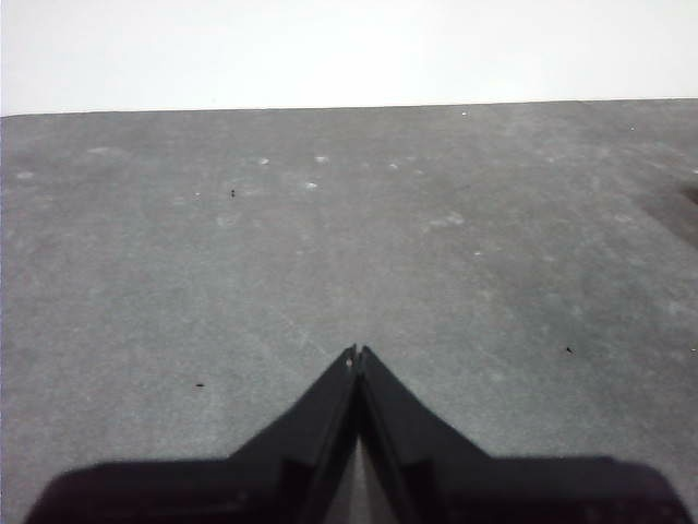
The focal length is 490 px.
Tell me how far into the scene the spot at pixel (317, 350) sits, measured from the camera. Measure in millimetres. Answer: 298 millimetres
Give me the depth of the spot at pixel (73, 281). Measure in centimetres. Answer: 35.4 centimetres
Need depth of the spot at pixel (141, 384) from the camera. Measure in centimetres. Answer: 27.4 centimetres
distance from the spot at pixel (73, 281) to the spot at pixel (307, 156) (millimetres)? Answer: 287 millimetres
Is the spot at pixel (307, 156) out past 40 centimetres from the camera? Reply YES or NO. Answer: YES
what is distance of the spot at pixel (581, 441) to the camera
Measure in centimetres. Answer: 24.7 centimetres
